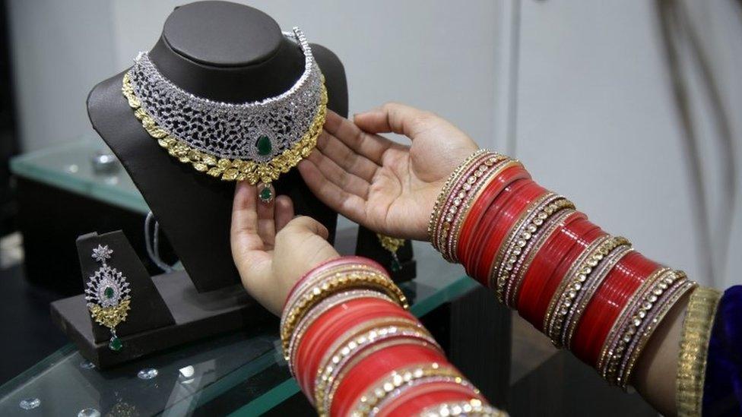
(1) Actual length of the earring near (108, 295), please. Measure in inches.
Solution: 2.9 in
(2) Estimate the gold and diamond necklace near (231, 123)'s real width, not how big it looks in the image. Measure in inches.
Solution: 5.4 in
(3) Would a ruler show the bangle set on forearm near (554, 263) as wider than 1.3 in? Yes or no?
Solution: yes
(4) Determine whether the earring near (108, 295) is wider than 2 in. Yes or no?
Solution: no
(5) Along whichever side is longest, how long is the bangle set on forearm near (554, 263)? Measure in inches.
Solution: 7.0 in
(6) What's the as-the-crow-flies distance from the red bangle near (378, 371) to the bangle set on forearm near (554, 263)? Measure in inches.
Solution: 7.9 in
